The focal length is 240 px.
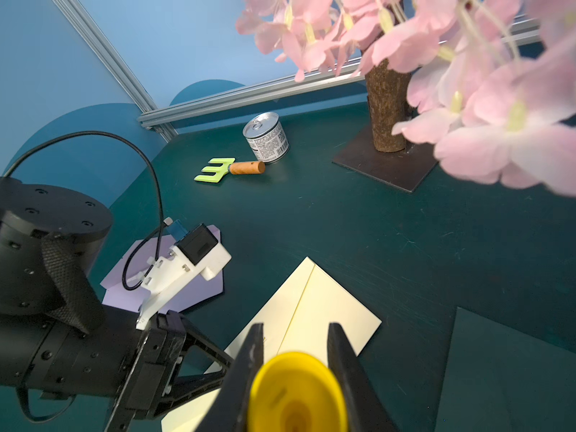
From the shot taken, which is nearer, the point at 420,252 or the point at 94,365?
the point at 94,365

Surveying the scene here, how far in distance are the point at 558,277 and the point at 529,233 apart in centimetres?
4.5

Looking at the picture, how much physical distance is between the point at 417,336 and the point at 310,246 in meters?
0.152

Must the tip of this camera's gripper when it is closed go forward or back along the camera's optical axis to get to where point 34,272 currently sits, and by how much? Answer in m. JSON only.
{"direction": "forward", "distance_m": 0.049}

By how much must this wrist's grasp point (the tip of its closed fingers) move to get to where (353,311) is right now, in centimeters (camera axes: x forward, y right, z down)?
(16.5, 6.5, 4.8)

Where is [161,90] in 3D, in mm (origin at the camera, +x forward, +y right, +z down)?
(695, -376, -348)

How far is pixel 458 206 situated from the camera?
0.958 ft

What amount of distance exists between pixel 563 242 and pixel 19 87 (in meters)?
0.926

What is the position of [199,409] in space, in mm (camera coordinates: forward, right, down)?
(258, -91, 184)

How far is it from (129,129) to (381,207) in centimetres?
72.7

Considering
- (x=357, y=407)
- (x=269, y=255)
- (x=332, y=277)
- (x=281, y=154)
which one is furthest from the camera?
(x=281, y=154)

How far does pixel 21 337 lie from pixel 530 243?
42.2 cm

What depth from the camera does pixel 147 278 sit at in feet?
0.748

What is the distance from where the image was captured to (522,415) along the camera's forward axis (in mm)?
179

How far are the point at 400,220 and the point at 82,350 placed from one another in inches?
12.96

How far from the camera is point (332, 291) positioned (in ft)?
0.930

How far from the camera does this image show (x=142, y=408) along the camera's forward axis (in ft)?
0.595

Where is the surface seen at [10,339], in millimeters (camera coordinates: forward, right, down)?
(155, -173, 72)

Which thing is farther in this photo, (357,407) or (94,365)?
(94,365)

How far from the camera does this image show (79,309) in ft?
0.544

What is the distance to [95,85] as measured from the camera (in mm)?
618

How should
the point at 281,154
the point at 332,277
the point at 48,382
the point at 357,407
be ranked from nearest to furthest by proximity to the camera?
the point at 357,407
the point at 48,382
the point at 332,277
the point at 281,154

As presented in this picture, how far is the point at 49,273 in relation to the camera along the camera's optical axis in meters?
0.149

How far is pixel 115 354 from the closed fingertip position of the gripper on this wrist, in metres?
0.167

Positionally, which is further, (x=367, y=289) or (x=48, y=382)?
(x=367, y=289)

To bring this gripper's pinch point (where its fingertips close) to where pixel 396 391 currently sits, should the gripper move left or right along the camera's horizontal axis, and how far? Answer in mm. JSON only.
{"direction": "right", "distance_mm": 86}

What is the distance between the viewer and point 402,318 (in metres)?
0.243
